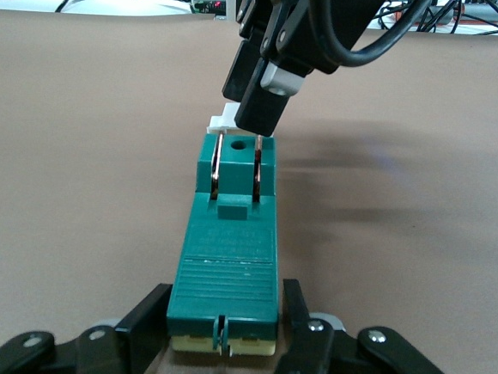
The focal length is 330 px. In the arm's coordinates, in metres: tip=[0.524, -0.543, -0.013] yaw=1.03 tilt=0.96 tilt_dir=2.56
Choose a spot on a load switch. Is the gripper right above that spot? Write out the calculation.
Load switch: pixel (230, 236)
Spot straight below the gripper: (228, 297)
Error right in the image ≈ 0.000 m
Error up in the image ≈ 0.009 m
Image right, in the arm's axes = (cos(yaw), sin(yaw)) = (cos(1.03), sin(1.03)) = (0.515, 0.857)
Image up, in the arm's axes = (-sin(yaw), cos(yaw)) = (-0.857, 0.515)
Move = error right × image right + error up × image up = 0.000 × (0.515, 0.857) + 0.009 × (-0.857, 0.515) = (-0.008, 0.005) m
New position = tip + move = (0.524, -0.543) + (-0.008, 0.005) = (0.516, -0.538) m
Length of the move = √((-0.008)² + 0.005²) = 0.009 m
Lined up (within 0.02 m)? 0.009 < 0.02, so yes
